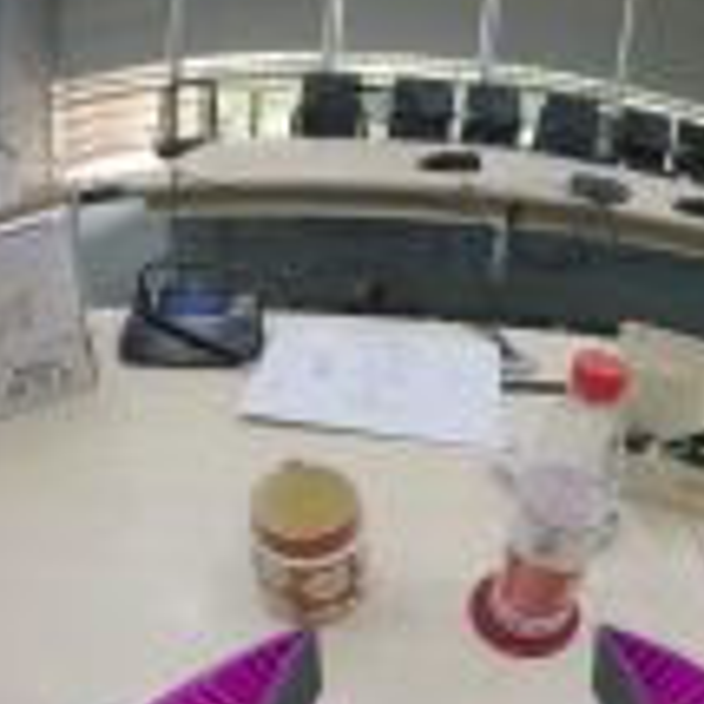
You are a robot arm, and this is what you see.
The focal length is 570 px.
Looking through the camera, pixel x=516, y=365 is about 72.8 cm away.
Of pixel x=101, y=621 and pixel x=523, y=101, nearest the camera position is pixel x=101, y=621.
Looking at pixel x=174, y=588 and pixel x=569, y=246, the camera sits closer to pixel x=174, y=588.
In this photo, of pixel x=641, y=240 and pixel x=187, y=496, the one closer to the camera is pixel x=187, y=496.
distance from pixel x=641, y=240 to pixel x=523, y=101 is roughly 334.4 cm
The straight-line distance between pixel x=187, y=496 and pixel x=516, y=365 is 44.1 cm.
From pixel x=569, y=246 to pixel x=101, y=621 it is 197.3 cm.
